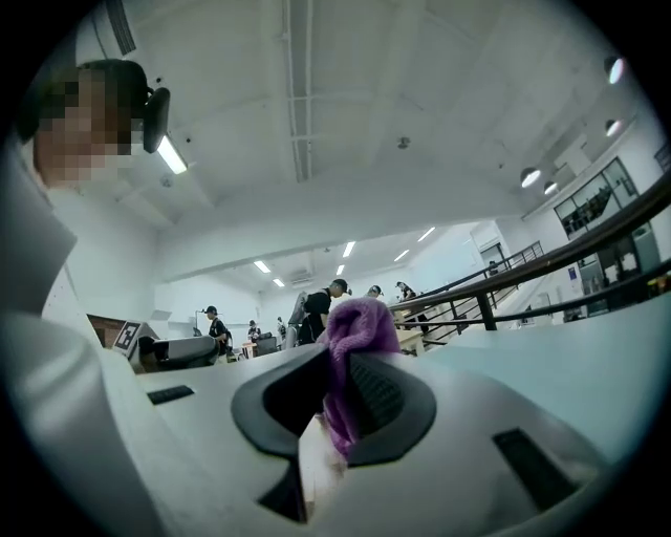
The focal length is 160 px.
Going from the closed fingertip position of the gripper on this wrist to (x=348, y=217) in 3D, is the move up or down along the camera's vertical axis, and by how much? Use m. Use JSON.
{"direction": "up", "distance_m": 0.834}

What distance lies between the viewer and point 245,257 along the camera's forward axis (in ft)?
7.11

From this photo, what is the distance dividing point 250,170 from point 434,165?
152.72 inches

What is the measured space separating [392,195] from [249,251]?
8.746 ft

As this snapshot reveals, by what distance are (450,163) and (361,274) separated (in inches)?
173.99

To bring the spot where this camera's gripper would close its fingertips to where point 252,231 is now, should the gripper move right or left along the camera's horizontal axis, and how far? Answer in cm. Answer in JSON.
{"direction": "left", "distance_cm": 132.9}

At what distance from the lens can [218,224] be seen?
2253mm

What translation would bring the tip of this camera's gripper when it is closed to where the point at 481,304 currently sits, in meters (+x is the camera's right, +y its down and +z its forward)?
(0.867, 0.183, 0.620)

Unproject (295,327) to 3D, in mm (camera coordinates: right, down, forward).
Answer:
(-461, 695, 1649)

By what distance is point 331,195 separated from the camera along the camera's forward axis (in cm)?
260.5

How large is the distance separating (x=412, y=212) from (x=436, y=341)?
2316mm

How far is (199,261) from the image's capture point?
2.05 meters

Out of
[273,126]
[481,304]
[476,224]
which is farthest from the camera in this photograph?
[476,224]

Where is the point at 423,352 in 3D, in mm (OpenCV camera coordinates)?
(731, 746, 1140)

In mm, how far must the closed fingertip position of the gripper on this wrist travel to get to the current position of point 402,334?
1525

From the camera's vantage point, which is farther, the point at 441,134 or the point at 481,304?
the point at 441,134

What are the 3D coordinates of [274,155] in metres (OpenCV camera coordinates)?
(-0.970, -1.696, 2.068)

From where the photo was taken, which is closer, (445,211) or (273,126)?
(273,126)

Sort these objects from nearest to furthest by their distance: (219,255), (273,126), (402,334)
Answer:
(402,334) < (273,126) < (219,255)

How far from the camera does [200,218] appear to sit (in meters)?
2.24

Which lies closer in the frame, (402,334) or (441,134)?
(402,334)

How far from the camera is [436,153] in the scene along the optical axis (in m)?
2.73

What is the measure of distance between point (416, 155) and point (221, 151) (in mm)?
3583

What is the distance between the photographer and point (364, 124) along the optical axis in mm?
1964

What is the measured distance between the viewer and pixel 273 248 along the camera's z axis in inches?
88.88

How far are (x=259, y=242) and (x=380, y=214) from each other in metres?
2.03

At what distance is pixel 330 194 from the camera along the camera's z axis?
8.559 ft
